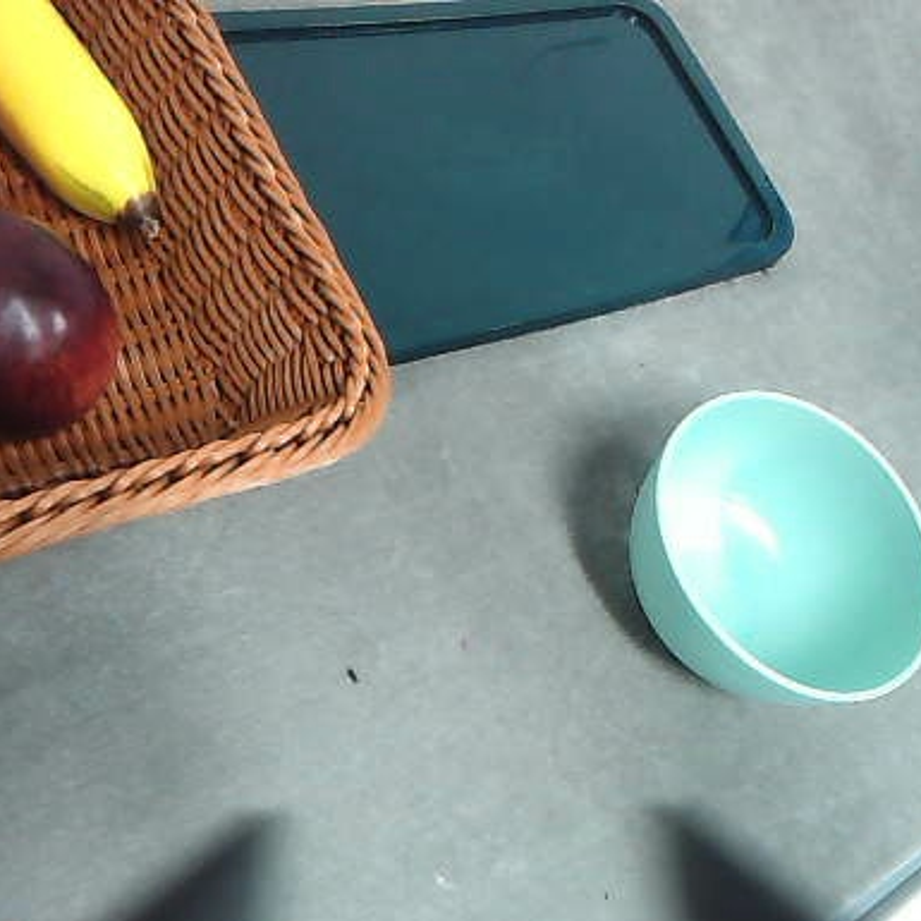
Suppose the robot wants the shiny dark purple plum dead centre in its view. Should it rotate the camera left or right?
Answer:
left
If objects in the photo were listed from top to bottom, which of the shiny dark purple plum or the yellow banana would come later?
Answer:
the shiny dark purple plum
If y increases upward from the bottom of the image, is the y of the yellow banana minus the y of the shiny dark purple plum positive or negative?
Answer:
positive
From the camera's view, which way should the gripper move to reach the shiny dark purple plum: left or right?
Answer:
left
